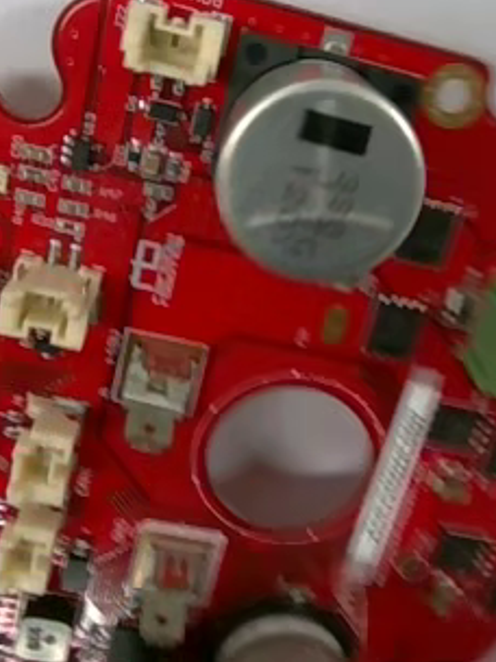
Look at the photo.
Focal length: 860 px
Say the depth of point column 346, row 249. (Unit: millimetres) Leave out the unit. 77
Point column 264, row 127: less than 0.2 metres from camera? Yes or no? Yes.
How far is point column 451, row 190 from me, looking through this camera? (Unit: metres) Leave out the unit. 0.09
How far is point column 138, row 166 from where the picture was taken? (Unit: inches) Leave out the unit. 3
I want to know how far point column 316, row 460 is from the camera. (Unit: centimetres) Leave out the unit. 11
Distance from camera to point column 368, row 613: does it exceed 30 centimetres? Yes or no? No.
